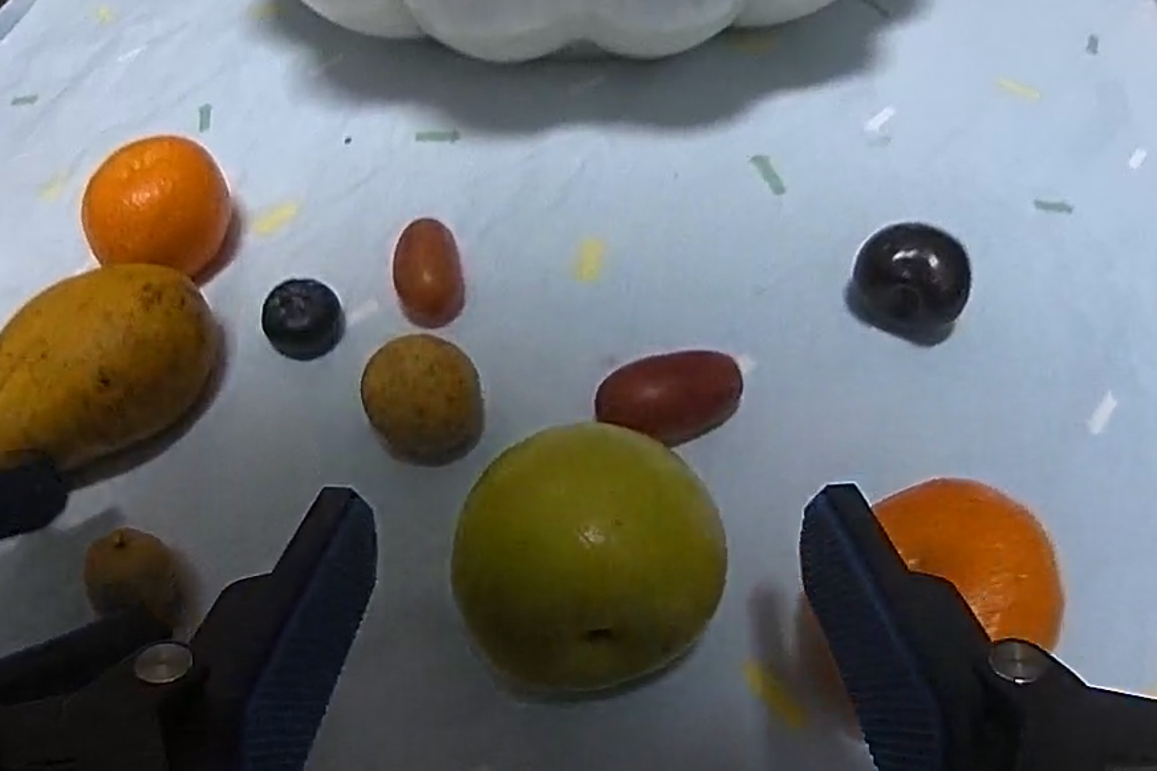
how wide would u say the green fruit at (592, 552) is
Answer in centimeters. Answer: approximately 4.5 cm
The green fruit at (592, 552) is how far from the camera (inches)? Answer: approximately 4.7 in
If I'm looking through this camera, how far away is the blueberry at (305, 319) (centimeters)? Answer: approximately 19.3 cm
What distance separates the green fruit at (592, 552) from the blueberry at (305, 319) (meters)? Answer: approximately 0.107 m
